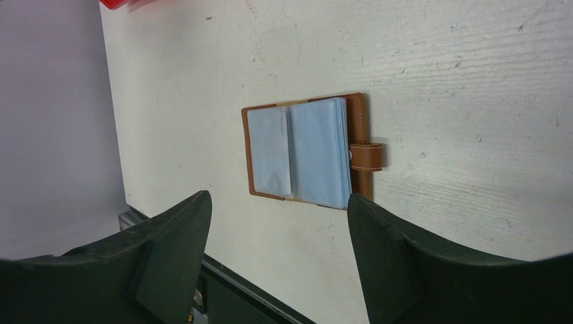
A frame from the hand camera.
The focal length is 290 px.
Query: Depth reading at the brown cover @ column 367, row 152 (centimetres)? Just the number.
Result: 23.4
Query: What's the sideways correction so the jaws line up with the brown cover (centimetres)?
Result: right by 6.9
